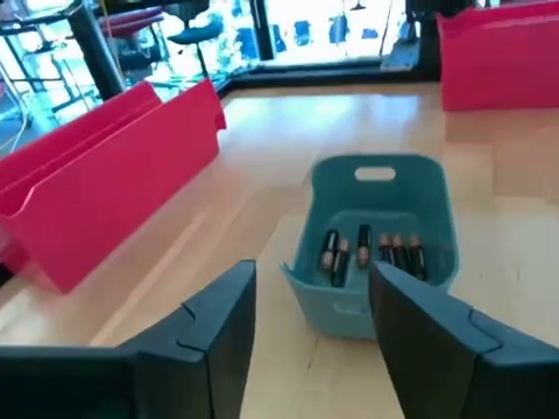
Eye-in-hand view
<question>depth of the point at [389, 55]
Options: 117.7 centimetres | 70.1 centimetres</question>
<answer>70.1 centimetres</answer>
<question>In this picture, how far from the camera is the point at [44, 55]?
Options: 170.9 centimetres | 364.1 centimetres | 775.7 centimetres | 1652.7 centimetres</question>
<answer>364.1 centimetres</answer>
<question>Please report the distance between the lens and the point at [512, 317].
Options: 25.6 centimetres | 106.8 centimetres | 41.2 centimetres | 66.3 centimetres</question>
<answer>25.6 centimetres</answer>
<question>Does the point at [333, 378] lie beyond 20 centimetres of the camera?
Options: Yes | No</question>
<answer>Yes</answer>
